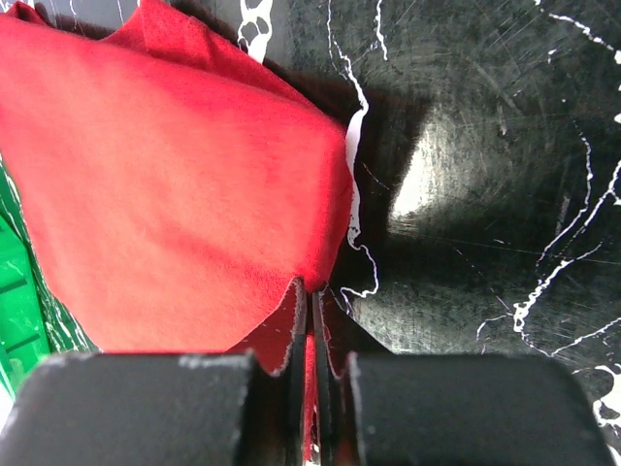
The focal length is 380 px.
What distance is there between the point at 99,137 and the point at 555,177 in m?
0.187

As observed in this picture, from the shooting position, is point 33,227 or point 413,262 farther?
point 33,227

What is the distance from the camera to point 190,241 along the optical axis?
16.8cm

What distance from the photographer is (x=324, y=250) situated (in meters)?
0.130

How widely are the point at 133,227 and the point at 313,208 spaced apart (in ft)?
0.381

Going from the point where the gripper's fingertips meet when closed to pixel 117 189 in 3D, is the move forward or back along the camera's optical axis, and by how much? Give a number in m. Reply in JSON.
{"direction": "forward", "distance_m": 0.040}

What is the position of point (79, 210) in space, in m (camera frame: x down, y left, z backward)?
(-0.016, 0.140, -0.224)

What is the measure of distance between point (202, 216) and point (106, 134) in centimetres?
6.6

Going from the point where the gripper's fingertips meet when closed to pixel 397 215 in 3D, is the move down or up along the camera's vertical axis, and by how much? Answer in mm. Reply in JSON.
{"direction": "up", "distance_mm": 27}

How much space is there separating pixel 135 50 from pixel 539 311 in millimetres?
175

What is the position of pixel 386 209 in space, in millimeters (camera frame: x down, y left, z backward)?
(-9, -24, -125)

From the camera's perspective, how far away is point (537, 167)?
0.307 ft

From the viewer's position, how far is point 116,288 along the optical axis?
0.228 m

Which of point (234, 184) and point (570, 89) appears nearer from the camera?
point (570, 89)

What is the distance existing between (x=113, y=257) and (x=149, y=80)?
0.383 ft

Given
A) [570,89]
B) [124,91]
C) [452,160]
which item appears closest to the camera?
[570,89]

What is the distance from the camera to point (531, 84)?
3.47 inches

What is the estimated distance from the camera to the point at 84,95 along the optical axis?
172mm

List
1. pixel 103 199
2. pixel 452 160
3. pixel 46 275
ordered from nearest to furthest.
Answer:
pixel 452 160
pixel 103 199
pixel 46 275

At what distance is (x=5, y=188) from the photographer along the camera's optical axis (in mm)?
402

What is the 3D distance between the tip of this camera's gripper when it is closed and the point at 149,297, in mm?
107

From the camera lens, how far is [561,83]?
8.5 centimetres

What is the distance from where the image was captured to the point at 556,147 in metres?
0.090

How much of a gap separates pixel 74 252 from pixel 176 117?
15.9cm

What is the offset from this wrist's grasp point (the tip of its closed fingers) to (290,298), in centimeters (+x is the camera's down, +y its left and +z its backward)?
(0.0, 0.6, 2.8)

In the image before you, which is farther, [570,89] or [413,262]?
[413,262]

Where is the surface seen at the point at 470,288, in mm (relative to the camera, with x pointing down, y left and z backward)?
(16, -48, -117)
